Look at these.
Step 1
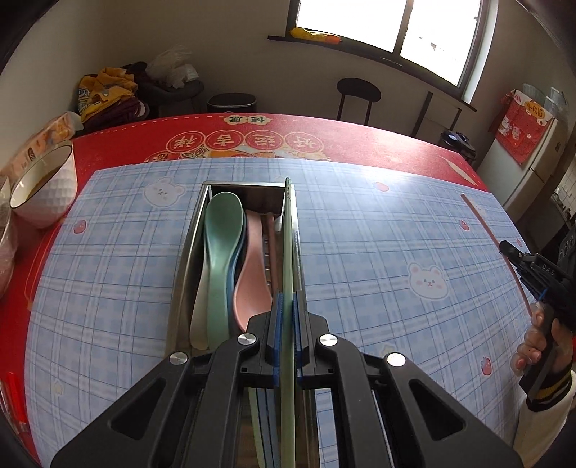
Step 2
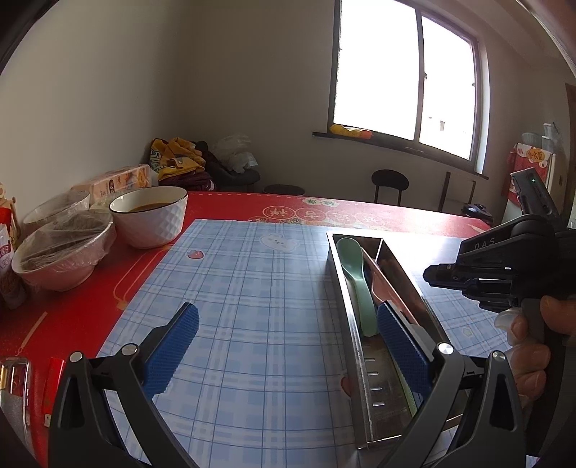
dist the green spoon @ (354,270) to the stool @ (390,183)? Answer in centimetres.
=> 116.9
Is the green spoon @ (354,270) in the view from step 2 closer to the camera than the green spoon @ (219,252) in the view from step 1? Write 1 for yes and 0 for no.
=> 0
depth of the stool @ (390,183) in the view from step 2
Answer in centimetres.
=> 121.7
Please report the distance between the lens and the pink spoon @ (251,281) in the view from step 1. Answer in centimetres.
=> 17.6
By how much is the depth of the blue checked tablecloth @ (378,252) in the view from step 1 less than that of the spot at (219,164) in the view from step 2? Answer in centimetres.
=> 73.8
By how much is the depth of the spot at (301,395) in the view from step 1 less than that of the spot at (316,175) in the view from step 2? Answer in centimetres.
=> 116.0
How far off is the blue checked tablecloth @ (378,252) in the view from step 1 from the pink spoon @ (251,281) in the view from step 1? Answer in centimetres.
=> 15.0
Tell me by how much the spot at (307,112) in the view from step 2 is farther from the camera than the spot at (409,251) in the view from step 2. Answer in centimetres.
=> 75.0
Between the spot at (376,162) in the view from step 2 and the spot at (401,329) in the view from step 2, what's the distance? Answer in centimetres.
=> 137.3
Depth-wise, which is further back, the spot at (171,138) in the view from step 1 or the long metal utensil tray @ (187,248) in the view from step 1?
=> spot at (171,138) in the view from step 1
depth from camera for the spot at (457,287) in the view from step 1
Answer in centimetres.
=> 22.2
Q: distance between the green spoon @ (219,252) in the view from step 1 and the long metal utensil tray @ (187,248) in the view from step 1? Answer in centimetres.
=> 2.8
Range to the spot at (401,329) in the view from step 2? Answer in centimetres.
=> 7.9
